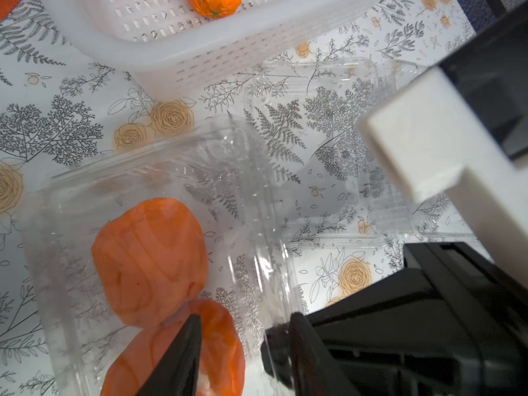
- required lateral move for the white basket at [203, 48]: Left
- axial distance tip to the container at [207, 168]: 138 millimeters
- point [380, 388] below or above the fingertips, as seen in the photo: Below
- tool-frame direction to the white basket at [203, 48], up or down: Up
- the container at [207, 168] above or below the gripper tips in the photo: Above
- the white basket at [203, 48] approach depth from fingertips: 74 millimeters
